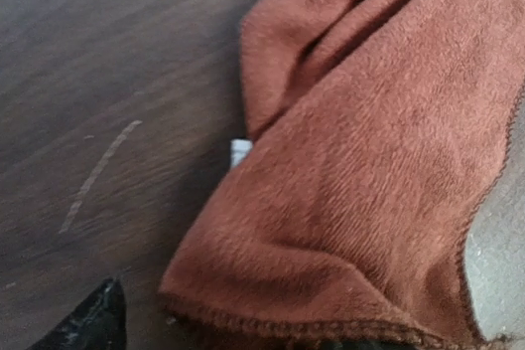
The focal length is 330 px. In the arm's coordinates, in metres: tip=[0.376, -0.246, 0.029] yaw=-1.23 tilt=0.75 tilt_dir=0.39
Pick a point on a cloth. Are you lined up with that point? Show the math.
Cloth: at (383, 77)
Spot straight below the gripper: (222, 299)
Gap right in the picture ≈ 0.054 m
Gap up in the picture ≈ 0.068 m
Picture right, in the arm's axes = (cos(yaw), sin(yaw)) = (cos(-1.23), sin(-1.23)) = (0.334, -0.942)
Picture up, in the arm's axes = (-sin(yaw), cos(yaw)) = (0.942, 0.334)
Move = gap right × picture right + gap up × picture up = 0.054 × (0.334, -0.942) + 0.068 × (0.942, 0.334) = (0.082, -0.028) m
New position = tip + move = (0.376, -0.246) + (0.082, -0.028) = (0.458, -0.274) m
Length of the move = √(0.082² + (-0.028)²) = 0.087 m
Lined up (within 0.02 m)? 0.087 ≥ 0.02, so no
